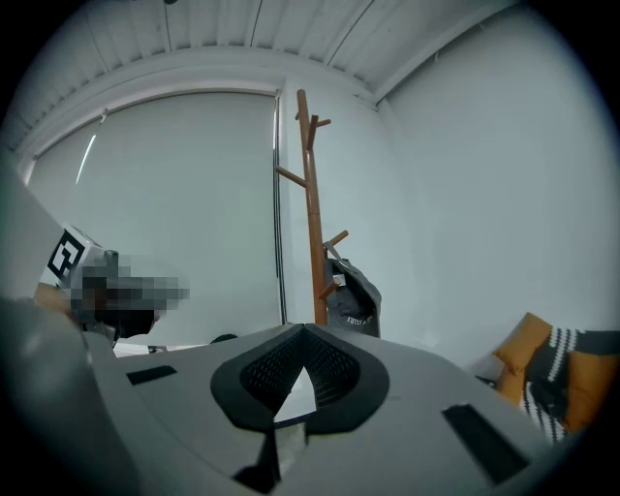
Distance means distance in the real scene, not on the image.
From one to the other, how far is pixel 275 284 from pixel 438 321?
3.927 ft

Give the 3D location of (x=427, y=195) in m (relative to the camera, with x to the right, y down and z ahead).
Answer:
(0.845, -0.388, 0.864)

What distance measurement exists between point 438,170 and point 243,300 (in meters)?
1.56

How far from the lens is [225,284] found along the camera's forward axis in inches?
29.22

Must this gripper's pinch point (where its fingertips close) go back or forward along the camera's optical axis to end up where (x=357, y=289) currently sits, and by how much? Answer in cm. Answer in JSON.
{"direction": "forward", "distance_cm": 23.6}

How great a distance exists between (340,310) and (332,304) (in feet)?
0.09

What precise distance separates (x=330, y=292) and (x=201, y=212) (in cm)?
81.7

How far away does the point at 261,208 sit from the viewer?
0.82 m

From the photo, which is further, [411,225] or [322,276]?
[411,225]

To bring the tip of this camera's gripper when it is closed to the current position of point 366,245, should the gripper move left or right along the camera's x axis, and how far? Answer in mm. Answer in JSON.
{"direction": "right", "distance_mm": 324}

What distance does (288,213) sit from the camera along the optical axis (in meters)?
0.66

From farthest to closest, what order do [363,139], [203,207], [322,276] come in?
1. [363,139]
2. [203,207]
3. [322,276]

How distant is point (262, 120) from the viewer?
32.08 inches

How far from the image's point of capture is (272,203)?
0.85 meters

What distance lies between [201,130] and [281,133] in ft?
1.80

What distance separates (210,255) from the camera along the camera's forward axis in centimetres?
71.8

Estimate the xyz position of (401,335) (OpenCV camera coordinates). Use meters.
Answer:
(0.694, 0.671, 0.923)

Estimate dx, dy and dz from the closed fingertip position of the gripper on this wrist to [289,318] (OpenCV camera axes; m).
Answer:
(-0.120, 0.347, 0.682)

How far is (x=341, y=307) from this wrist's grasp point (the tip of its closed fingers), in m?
0.27

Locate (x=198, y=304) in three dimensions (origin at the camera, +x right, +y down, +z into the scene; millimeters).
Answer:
(-642, 319, 678)

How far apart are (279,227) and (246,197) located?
0.876 ft

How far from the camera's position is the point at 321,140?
736mm

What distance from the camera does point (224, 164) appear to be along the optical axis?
0.74m

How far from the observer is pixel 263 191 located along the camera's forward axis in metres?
0.83

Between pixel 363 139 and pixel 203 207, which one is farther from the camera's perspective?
pixel 363 139

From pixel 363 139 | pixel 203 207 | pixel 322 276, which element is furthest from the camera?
pixel 363 139

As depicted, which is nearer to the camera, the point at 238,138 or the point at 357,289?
the point at 357,289
